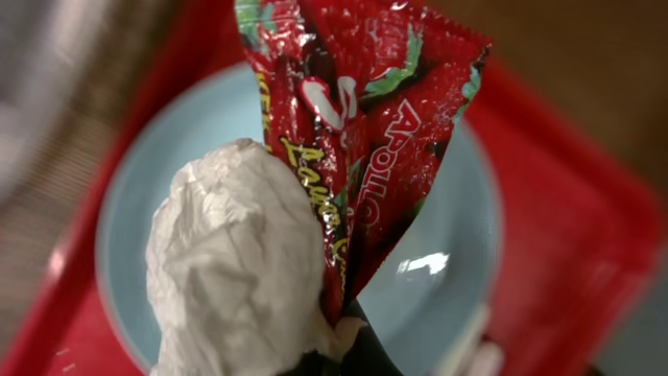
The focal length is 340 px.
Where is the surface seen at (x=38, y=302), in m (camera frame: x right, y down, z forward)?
(-0.130, 0.050, 0.147)

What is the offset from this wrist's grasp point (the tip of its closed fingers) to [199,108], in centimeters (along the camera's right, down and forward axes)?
(-6.0, -7.0, 5.6)

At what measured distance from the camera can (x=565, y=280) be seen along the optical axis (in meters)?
0.220

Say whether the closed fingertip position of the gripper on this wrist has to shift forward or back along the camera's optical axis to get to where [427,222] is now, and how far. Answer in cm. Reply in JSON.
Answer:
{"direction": "forward", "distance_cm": 9.0}

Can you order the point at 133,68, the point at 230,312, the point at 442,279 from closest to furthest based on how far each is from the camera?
the point at 230,312, the point at 133,68, the point at 442,279

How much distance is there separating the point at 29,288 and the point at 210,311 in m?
0.153

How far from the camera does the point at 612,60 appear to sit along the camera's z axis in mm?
193

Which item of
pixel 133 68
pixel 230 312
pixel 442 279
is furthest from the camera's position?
pixel 442 279

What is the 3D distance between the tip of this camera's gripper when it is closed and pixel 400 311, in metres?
0.113

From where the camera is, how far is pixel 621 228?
21.6 centimetres

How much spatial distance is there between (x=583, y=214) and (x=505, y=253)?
0.190 feet

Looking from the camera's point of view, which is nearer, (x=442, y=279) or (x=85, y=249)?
(x=85, y=249)

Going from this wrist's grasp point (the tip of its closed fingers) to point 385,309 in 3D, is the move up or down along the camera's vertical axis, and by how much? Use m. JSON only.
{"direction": "down", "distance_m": 0.035}

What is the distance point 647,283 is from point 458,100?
0.847 feet

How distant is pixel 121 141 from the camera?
0.461ft

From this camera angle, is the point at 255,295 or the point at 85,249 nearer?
the point at 255,295

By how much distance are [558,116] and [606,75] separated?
0.123ft

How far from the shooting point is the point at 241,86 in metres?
0.154

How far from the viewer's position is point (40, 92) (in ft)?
0.450

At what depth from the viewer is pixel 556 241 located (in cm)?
21.2

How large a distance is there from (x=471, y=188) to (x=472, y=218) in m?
0.017

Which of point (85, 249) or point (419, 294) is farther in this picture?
point (419, 294)

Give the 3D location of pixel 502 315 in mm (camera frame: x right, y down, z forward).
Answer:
(108, 81, 216)

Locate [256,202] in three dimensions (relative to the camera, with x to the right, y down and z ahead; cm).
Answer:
(-1.6, 0.3, 7.0)

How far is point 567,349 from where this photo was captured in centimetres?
22.6

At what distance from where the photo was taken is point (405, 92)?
7.1cm

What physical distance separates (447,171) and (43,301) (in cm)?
19.8
